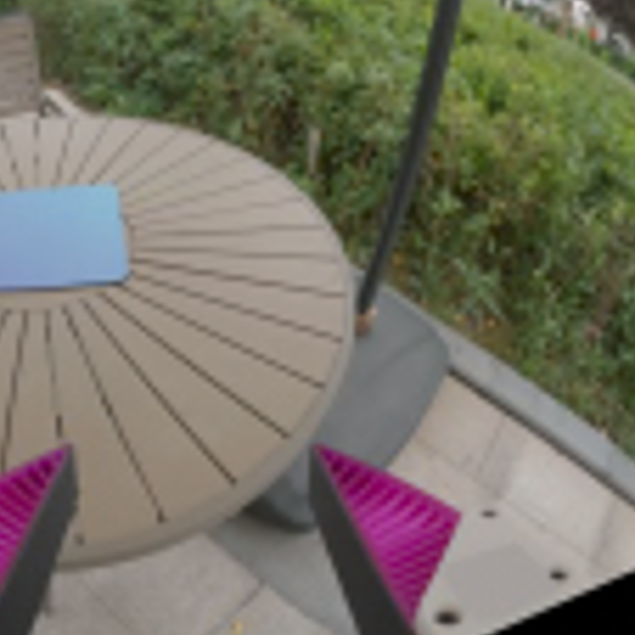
Camera-to-spot at (615, 328) range, in cm? Format: JSON
=> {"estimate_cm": 148}
Camera-to-spot at (413, 261) range, in cm? Format: JSON
=> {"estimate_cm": 180}
Which is further off, the spot at (559, 120) or the spot at (502, 238)? Format: JSON
=> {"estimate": "spot at (502, 238)"}
Depth to the spot at (362, 233), please. (in cm) Format: JSON
=> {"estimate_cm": 190}
Depth to the spot at (379, 137), please. (in cm) Format: JSON
=> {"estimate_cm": 170}
how far away is the spot at (396, 424) from the camera in this shot
(in cm) Format: JSON
=> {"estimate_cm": 139}
What's the spatial distance between the spot at (559, 120) and the spot at (502, 238), in cm? Format: JSON
=> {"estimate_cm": 46}
